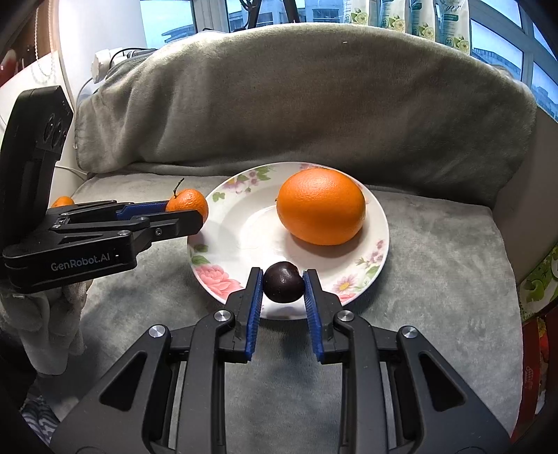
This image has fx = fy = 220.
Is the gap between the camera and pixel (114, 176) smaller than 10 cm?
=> no
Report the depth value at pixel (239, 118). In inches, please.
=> Estimated at 9.2 in.
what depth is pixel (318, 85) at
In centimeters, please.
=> About 18.6 cm.
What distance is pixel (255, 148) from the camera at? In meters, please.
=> Approximately 0.269 m.
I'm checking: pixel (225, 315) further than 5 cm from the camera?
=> yes
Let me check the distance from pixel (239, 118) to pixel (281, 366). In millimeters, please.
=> It's about 254 mm.
